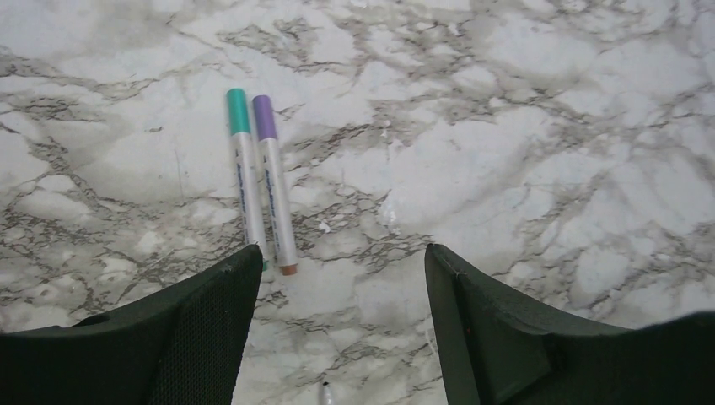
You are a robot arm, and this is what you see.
Q1. With col = int(2 * x / width), which index would the teal cap at column 238, row 110 get, column 0 or column 1?
A1. column 0

Q2. Would you need to add to the teal cap at column 238, row 110's x-coordinate to reach the centre's x?
A2. yes

